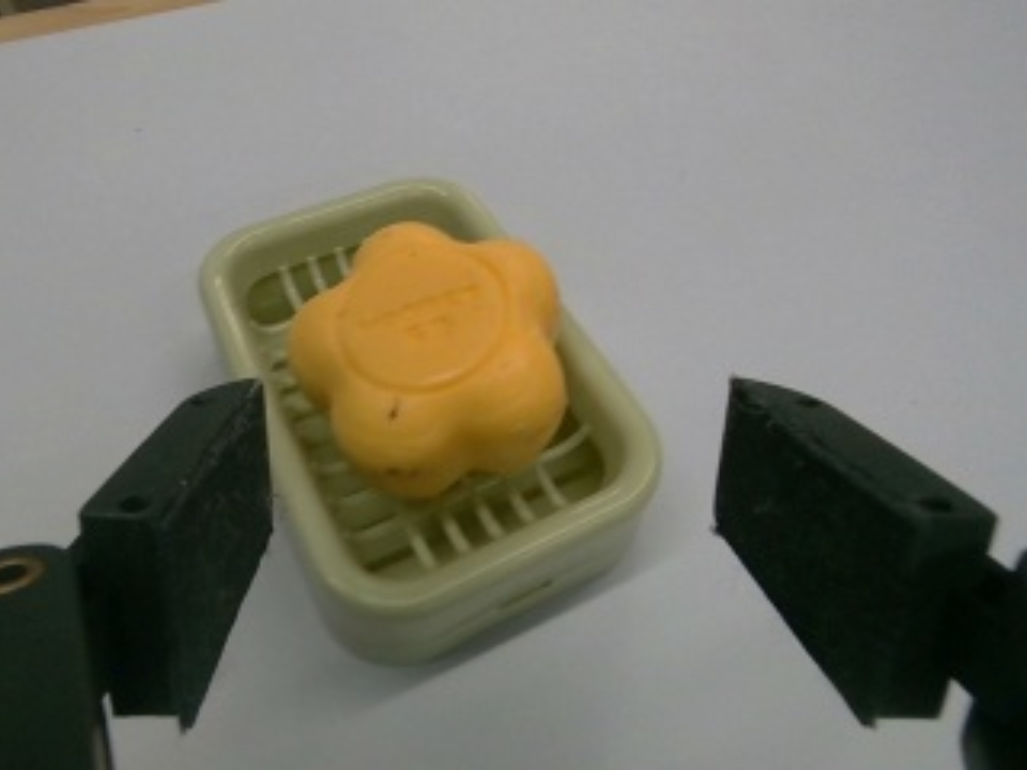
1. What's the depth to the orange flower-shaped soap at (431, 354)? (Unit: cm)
About 14.5 centimetres
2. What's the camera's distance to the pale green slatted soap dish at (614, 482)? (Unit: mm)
About 155 millimetres
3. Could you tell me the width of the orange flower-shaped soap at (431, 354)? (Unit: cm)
About 6.1 centimetres
